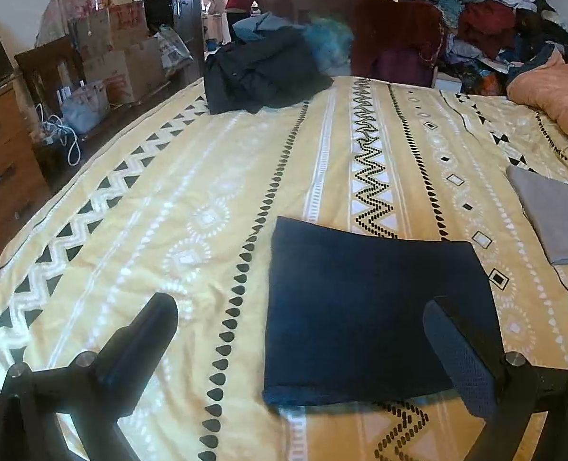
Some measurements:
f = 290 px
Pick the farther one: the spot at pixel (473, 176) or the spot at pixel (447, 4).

the spot at pixel (447, 4)

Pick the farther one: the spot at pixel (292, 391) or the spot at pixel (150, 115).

the spot at pixel (150, 115)

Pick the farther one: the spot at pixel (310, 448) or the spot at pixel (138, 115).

the spot at pixel (138, 115)

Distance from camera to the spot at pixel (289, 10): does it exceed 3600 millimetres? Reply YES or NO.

NO

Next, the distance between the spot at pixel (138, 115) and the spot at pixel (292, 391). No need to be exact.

approx. 1793 millimetres

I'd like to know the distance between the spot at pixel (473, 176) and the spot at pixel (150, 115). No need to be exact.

approx. 1032 millimetres

